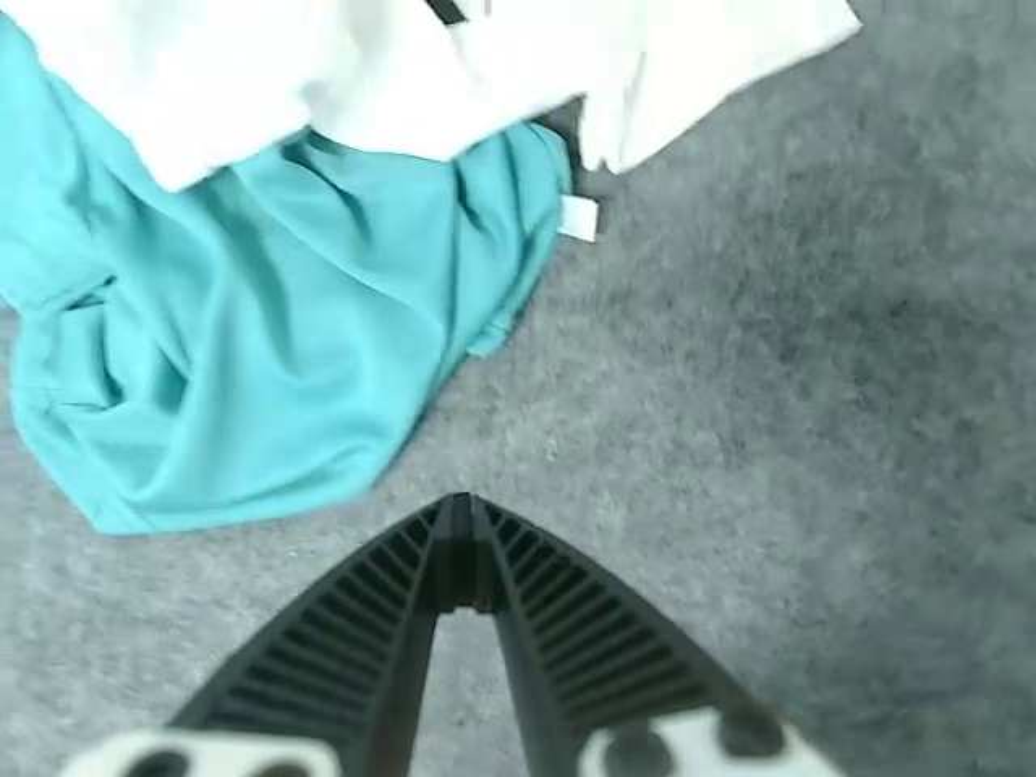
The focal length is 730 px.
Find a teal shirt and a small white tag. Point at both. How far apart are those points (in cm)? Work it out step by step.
Teal shirt: pixel (243, 339), depth ≈ 24.5 cm
Small white tag: pixel (580, 211), depth ≈ 24.2 cm
Gap in the image plane ≈ 12.0 cm
Depth gap = 24.5 - 24.2 = 0.3 cm
Total distance = √(gap in the image plane² + depth gap²) = √(12.0² + 0.3²) = 12.0 cm
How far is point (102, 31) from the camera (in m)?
0.22
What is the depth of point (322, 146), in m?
0.24
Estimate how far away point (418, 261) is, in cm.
23.5
